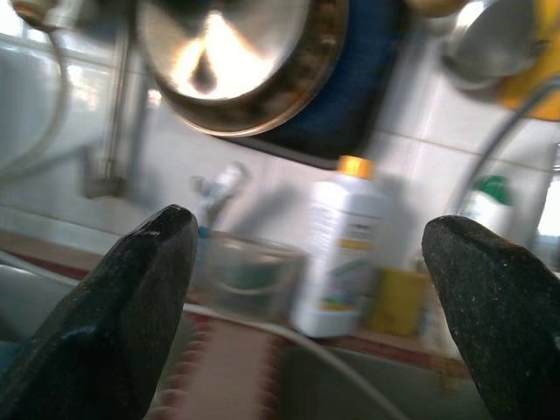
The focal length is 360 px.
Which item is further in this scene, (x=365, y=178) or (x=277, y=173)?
(x=277, y=173)

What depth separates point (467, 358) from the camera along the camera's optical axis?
8.0cm

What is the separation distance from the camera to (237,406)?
0.961ft

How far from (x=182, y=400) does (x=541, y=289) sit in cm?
29.5

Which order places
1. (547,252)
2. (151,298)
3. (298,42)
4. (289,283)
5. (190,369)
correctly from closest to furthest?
1. (151,298)
2. (190,369)
3. (298,42)
4. (289,283)
5. (547,252)

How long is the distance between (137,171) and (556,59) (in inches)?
22.83

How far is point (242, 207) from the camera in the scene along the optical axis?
0.52 metres

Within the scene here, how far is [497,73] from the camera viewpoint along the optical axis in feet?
1.39

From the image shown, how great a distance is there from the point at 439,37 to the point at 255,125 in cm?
28.0

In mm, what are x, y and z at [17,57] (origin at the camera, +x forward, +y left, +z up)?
(507, 380, 212)

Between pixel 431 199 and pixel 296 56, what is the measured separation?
279mm

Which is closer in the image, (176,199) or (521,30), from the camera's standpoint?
(521,30)

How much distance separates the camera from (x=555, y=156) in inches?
19.38

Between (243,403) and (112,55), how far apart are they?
48.1 cm

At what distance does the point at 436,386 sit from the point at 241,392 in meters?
0.28

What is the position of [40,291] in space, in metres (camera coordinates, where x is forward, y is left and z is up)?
(0.450, 0.309, -0.113)

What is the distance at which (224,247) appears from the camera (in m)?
0.42

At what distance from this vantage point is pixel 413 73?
48.6 centimetres

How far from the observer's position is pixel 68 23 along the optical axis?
0.30 m

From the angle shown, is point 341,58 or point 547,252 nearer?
point 341,58

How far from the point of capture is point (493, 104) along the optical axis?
0.49m

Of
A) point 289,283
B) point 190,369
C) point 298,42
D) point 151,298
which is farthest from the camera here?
point 289,283

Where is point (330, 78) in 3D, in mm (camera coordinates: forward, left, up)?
(433, -61, 155)
